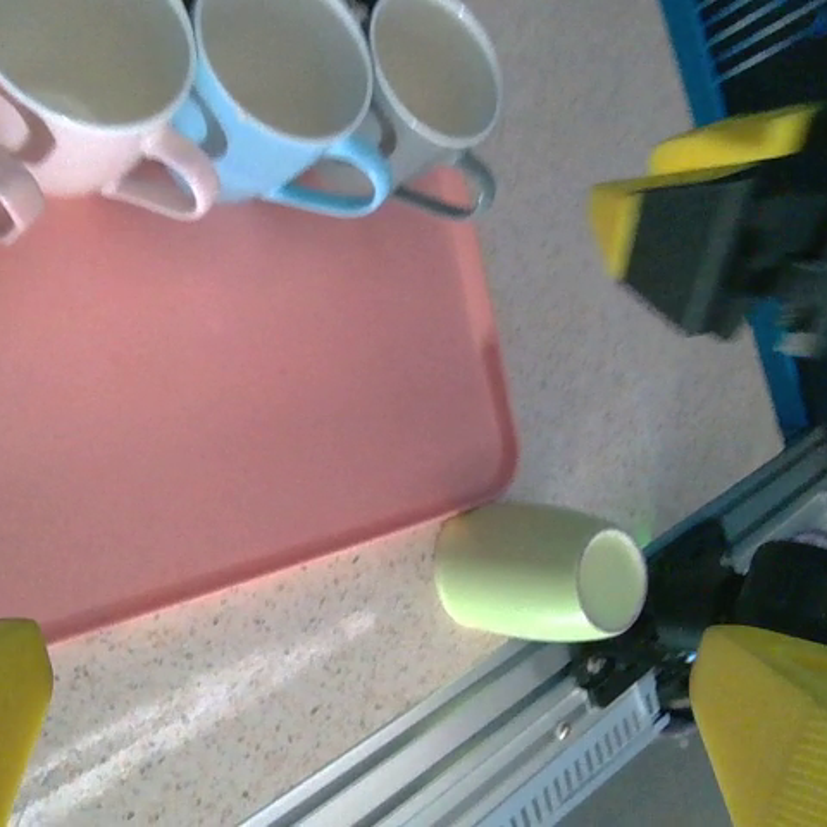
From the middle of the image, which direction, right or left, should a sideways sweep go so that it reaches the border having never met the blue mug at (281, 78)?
right
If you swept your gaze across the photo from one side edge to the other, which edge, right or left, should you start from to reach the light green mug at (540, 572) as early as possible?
right
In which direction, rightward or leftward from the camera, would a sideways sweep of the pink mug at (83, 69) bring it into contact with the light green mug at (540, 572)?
rightward
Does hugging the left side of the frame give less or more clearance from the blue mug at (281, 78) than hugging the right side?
less
